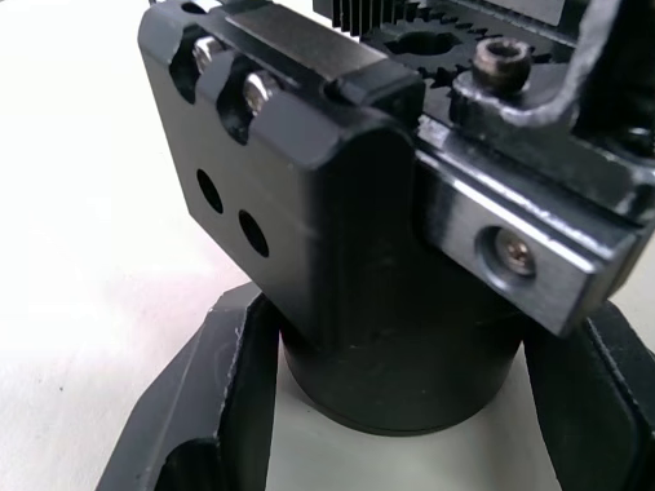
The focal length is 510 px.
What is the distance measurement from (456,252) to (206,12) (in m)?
0.044

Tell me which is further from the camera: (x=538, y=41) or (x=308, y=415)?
(x=308, y=415)

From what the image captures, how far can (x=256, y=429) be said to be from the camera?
7.1 cm

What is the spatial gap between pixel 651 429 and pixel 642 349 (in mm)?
12

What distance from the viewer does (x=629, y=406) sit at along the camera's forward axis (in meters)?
0.057

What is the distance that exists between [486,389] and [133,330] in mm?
72

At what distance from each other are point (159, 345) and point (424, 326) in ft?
0.200

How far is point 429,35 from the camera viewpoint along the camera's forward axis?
68 mm

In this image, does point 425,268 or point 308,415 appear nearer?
point 425,268

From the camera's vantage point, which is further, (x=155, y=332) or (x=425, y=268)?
(x=155, y=332)

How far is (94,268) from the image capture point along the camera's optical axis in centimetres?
12.1

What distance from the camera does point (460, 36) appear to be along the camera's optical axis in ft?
0.219

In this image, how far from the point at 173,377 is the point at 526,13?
6.8 cm

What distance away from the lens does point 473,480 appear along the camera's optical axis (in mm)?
85

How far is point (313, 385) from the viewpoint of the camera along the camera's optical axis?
8.5cm

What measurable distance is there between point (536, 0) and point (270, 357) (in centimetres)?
6.4

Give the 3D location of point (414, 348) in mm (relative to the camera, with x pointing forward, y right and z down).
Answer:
(72, 12, 15)

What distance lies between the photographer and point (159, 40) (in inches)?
2.57

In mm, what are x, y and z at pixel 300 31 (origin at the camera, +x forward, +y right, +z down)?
(62, -3, -26)

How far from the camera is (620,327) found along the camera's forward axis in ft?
0.217

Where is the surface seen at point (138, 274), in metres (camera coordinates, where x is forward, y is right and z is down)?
(0.118, -0.043, 0.007)
